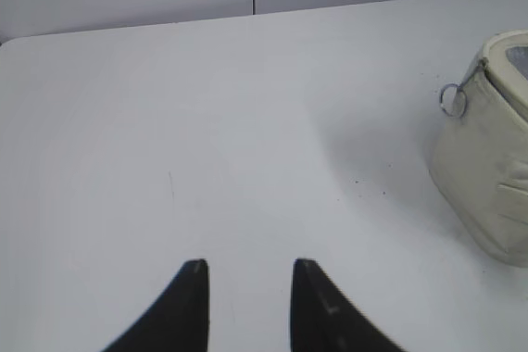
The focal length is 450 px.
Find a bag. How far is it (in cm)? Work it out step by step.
Location: (482, 169)
Endpoints: (482, 48), (482, 247)
Size in pixels = 247 - 48 = 199 px
True size ≈ 17.4 cm
Depth = focal length · true size / size in pixels = 450 · 17.4 / 199 = 39.3 cm
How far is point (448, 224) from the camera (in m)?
0.431
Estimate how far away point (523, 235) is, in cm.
37.1
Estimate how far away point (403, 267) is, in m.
0.402
